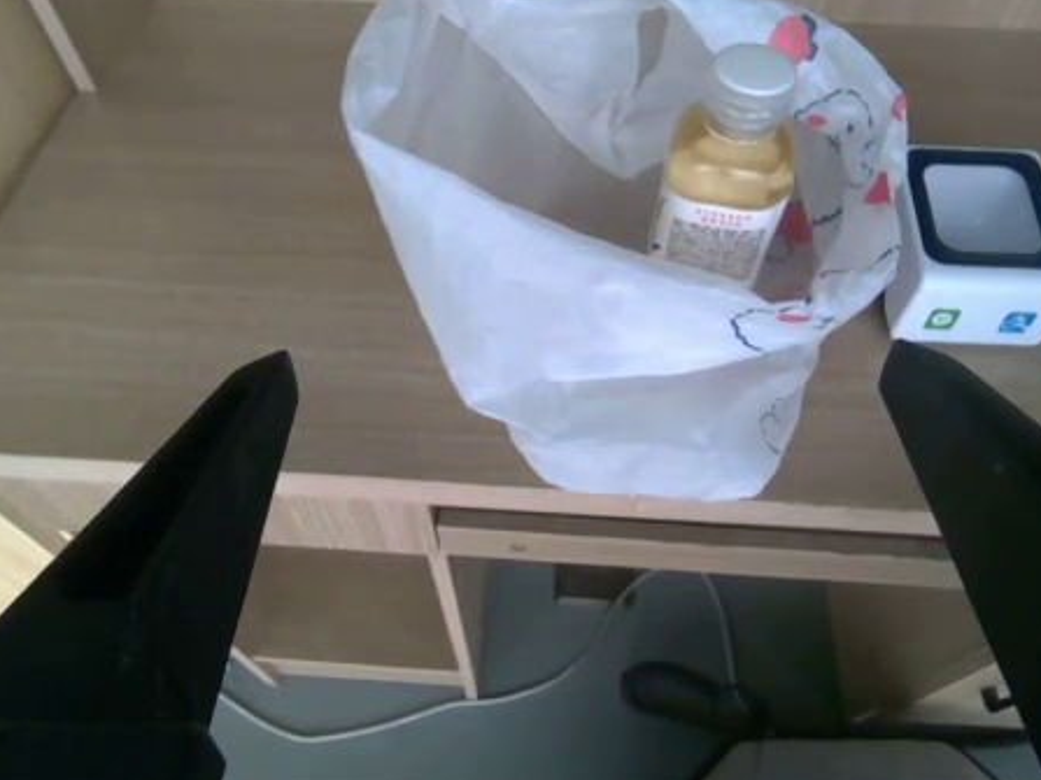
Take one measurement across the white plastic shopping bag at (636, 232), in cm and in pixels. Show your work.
Physical size ≈ 23.7 cm
Endpoints: (383, 219), (897, 246)
Apparent size = sqrt((897 - 383)^2 + (246 - 219)^2) = 515 px
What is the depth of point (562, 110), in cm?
48.8
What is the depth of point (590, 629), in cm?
108.1
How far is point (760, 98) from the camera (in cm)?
32.9
